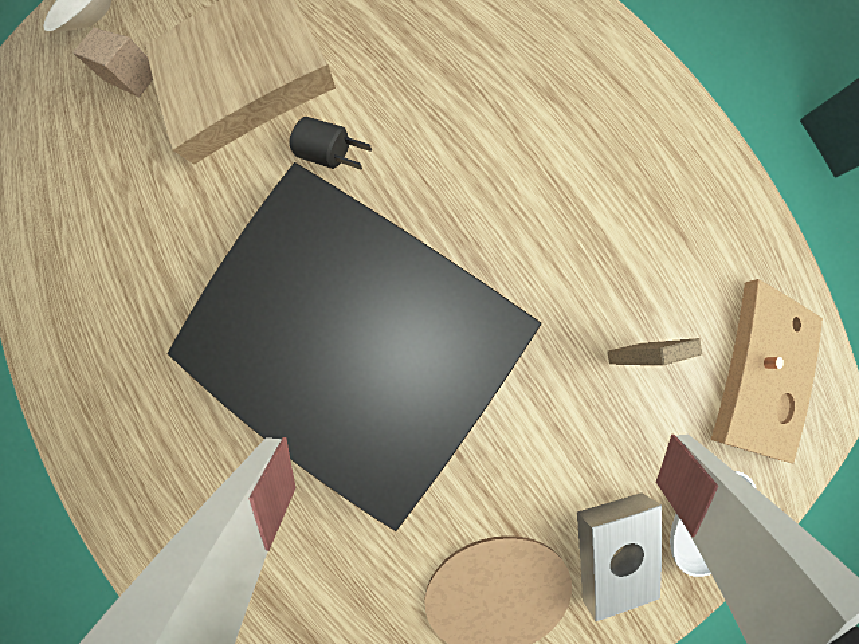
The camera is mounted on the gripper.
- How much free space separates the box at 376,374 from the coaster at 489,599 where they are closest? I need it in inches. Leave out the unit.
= 1.6
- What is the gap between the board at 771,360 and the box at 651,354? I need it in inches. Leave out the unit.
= 2.7
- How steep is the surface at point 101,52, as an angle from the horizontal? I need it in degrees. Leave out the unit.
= 0
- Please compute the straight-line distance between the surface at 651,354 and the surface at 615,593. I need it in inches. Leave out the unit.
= 5.5
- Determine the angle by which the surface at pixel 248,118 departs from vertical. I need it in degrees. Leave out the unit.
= 8
